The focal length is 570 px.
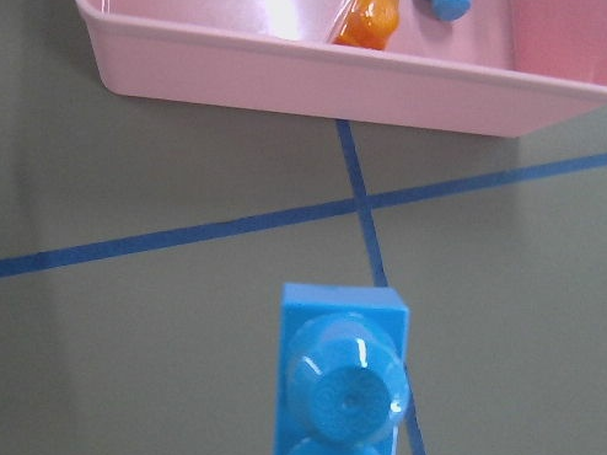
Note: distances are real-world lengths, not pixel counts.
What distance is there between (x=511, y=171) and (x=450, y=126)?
0.064m

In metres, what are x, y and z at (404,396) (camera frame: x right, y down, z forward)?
(0.021, 0.036, 0.120)

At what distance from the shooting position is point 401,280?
385mm

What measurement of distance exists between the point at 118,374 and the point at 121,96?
0.166 m

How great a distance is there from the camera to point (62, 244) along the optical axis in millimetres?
323

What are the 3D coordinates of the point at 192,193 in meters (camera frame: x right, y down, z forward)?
(-0.069, -0.021, 0.351)

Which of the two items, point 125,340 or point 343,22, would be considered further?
point 343,22

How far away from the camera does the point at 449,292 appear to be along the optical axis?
394 mm

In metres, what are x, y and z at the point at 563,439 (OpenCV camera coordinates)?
(0.182, 0.149, 0.402)

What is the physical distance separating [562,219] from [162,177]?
29.4 cm

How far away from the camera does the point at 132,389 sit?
32.0cm

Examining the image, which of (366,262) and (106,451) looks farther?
(366,262)

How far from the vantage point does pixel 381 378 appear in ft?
0.385

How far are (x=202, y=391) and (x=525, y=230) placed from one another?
25.7 centimetres

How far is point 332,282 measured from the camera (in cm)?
36.9

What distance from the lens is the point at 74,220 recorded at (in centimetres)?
32.7

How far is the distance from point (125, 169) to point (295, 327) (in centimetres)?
23.8

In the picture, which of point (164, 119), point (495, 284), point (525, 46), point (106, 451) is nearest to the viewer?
point (106, 451)

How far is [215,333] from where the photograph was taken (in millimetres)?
340

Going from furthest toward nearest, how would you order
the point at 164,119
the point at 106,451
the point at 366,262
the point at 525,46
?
the point at 525,46 → the point at 366,262 → the point at 164,119 → the point at 106,451

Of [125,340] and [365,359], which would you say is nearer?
[365,359]

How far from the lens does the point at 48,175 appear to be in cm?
32.7

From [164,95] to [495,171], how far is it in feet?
0.791
